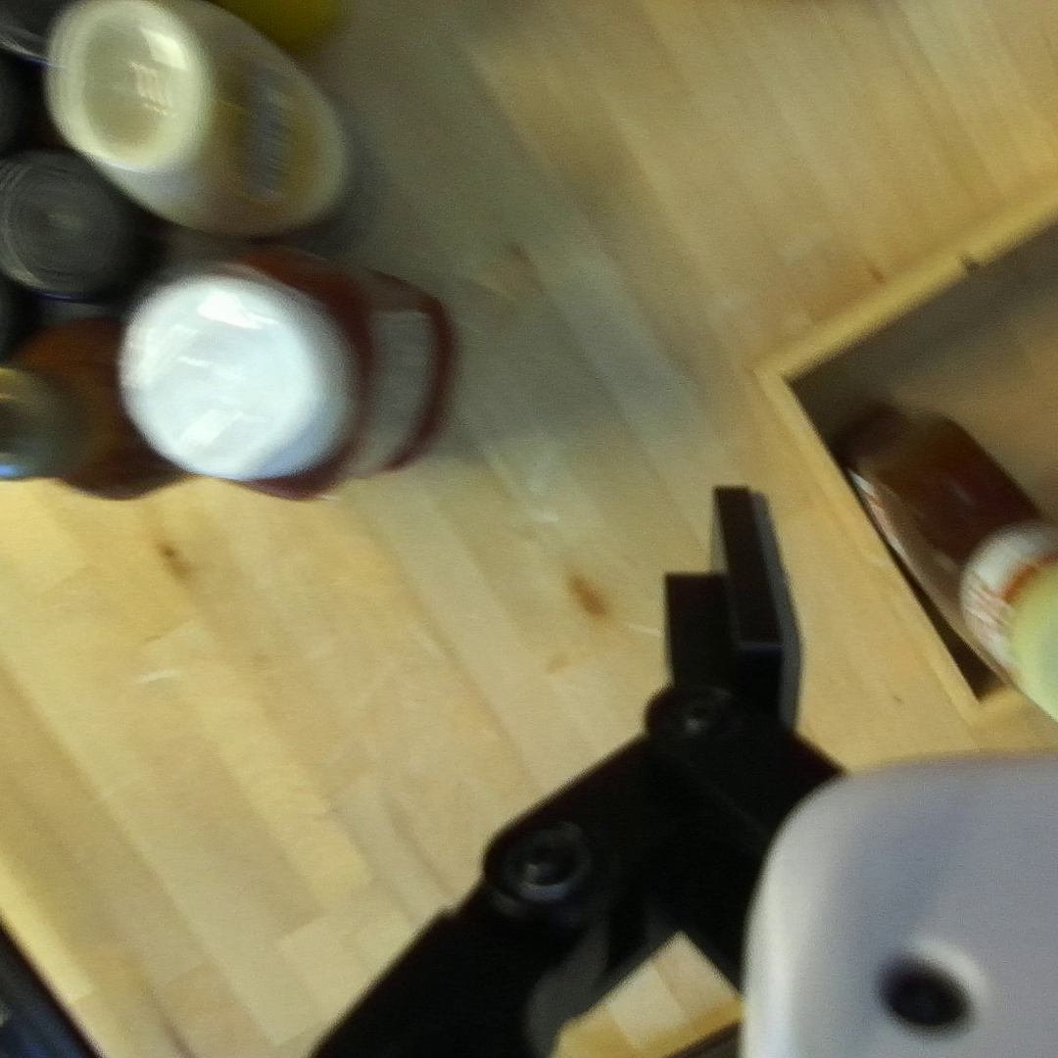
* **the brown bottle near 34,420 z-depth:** 0.27m
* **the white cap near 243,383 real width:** 0.06m
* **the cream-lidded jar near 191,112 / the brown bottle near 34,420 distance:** 0.09m
